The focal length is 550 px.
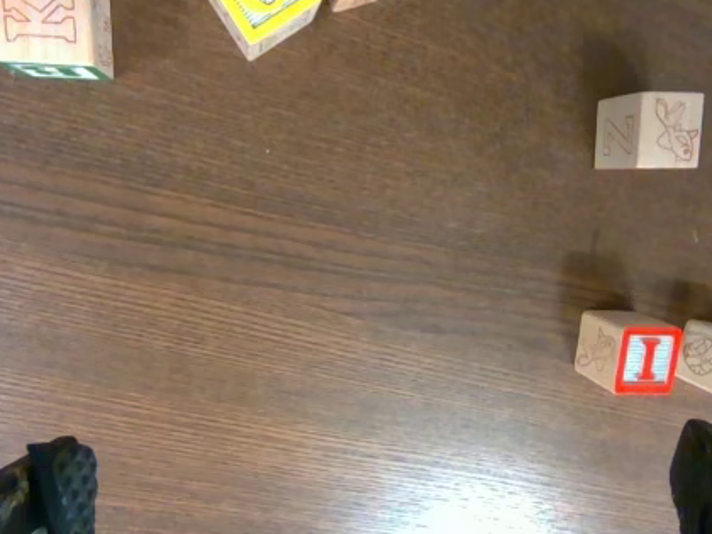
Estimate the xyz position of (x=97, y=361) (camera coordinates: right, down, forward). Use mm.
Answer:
(-103, 38, 220)

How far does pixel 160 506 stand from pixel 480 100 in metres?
0.220

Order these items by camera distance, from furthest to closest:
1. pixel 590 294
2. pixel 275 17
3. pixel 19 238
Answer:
1. pixel 590 294
2. pixel 19 238
3. pixel 275 17

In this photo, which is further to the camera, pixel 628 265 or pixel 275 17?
pixel 628 265

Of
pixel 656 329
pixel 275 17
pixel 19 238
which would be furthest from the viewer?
pixel 656 329

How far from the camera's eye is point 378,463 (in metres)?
0.252

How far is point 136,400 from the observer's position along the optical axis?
22.5 cm

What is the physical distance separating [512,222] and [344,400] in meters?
0.109

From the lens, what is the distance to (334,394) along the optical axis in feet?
0.792

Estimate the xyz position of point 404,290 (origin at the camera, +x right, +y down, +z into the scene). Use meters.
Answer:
(0.021, 0.010, 0.240)

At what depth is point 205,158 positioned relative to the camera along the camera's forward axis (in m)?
0.215

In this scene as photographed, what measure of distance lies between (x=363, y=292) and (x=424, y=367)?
0.045 meters

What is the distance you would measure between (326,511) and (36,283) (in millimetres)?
156

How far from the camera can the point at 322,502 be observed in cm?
24.9

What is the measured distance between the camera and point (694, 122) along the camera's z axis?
22.0cm

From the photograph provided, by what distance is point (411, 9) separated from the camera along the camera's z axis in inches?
8.69

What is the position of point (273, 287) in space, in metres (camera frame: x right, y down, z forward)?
(-0.034, 0.008, 0.229)

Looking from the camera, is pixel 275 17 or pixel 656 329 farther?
pixel 656 329

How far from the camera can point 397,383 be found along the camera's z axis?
0.247 meters

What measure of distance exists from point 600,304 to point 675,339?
0.036 meters

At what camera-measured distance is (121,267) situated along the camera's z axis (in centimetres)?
21.6

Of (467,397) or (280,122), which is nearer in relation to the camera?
(280,122)

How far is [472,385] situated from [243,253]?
0.120 m
